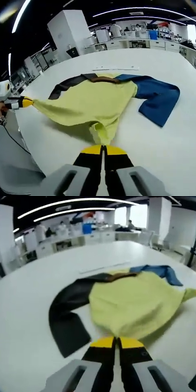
Estimate the distance that separates the point at column 101, row 223 and the point at column 77, row 314.
A) 423.1 inches
B) 236.3 inches
C) 132.0 inches
B
What depth would a depth sensor at the camera report for the point at column 78, row 348?
A) 5.6 inches
B) 7.9 inches
B
dist the point at column 172, row 222 to the point at column 32, row 311?
A) 72.1 inches
B) 124.7 inches
C) 215.6 inches
C
The point at column 172, row 222: how much farther than the point at column 183, row 308?
A) 145.0 inches
B) 94.7 inches
B
quick q: the point at column 32, row 311 under 5 inches from the cam?
A) No
B) Yes
A
